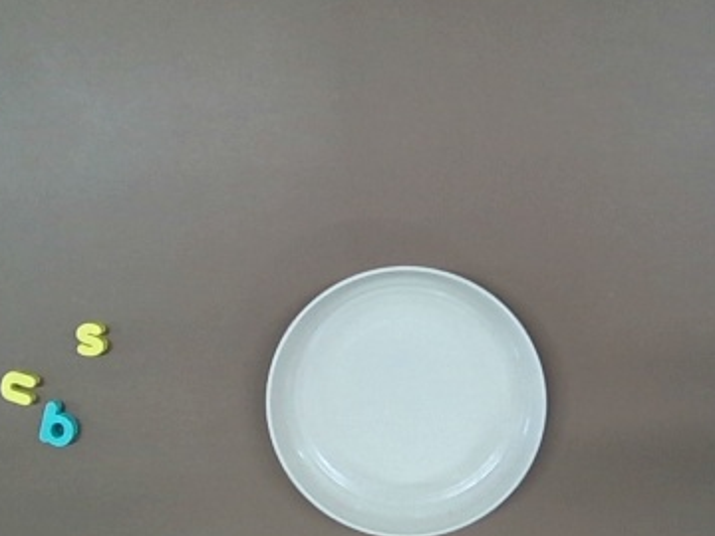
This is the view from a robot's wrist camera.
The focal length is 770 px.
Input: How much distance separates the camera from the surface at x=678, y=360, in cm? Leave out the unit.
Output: 54.0
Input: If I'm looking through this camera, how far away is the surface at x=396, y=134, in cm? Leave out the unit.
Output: 54.8
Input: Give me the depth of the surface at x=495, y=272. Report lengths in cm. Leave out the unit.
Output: 54.9
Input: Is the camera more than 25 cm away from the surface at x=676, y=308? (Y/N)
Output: Y.
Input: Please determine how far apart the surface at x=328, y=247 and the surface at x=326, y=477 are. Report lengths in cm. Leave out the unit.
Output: 17.0
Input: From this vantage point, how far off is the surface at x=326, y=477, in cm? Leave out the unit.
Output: 56.6
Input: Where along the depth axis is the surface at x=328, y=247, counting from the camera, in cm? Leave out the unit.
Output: 56.0
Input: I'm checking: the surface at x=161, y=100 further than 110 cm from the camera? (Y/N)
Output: N.
